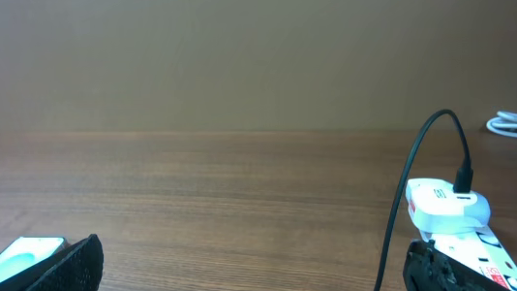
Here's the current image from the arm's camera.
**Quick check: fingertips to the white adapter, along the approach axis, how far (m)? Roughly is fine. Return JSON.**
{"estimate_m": 0.17}

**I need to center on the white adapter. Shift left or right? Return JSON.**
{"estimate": "right"}

